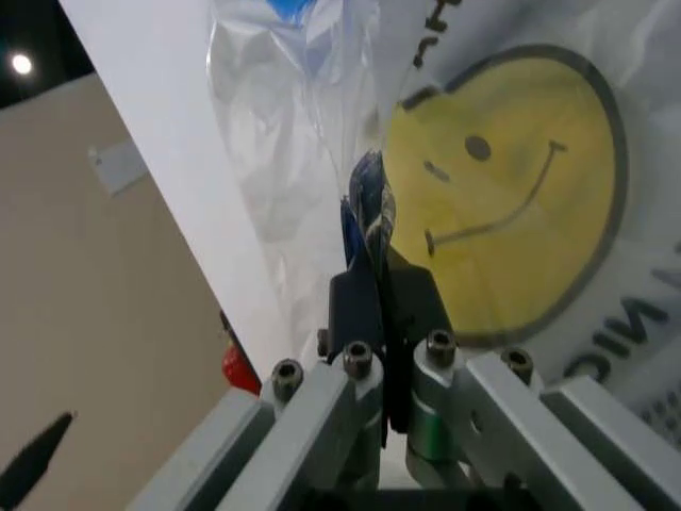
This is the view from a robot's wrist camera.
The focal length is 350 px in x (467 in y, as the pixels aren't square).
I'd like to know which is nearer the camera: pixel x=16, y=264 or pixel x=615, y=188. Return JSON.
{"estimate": "pixel x=615, y=188"}
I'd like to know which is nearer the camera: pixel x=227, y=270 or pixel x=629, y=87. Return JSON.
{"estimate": "pixel x=629, y=87"}
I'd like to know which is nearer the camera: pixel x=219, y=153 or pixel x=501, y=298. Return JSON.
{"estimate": "pixel x=501, y=298"}
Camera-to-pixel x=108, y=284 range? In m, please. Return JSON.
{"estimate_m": 1.920}
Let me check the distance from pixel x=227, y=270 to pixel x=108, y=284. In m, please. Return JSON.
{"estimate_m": 1.559}
